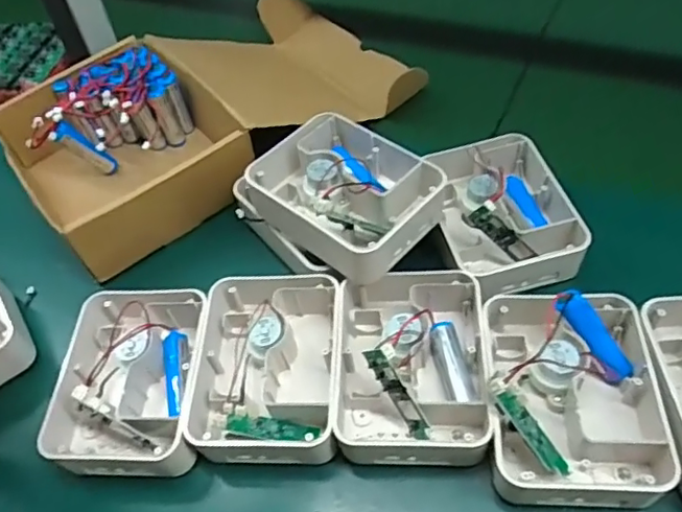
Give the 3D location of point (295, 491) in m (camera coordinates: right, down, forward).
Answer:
(-0.031, 0.159, 0.408)

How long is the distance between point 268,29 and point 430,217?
0.38m

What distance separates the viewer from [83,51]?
2.081 feet

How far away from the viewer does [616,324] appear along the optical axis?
1.345 ft

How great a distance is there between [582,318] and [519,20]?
103.6 cm

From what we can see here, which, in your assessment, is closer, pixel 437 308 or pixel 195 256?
pixel 437 308

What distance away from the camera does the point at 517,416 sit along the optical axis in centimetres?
36.7

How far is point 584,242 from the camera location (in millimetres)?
440

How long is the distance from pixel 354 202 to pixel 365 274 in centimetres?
6.4

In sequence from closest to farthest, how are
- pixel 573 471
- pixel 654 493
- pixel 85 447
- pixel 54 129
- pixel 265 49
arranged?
pixel 654 493 < pixel 573 471 < pixel 85 447 < pixel 54 129 < pixel 265 49

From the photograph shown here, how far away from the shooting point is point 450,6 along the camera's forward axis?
4.326 ft

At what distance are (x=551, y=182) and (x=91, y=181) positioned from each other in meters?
0.43

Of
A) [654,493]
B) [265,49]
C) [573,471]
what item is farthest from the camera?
[265,49]

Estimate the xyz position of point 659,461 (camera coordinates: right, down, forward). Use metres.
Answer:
(0.190, 0.122, 0.367)

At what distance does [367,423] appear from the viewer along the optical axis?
1.341 ft

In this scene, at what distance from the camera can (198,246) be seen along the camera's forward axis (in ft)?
1.81

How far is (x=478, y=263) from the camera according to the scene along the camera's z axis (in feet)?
1.58

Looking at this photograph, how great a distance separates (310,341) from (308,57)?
376 mm

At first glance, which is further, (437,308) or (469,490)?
(437,308)

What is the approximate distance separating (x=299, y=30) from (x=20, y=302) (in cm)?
43.3

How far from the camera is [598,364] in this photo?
0.38m

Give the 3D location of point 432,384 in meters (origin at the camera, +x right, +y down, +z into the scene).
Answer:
(0.064, 0.089, 0.424)

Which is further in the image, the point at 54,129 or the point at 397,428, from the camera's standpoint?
the point at 54,129
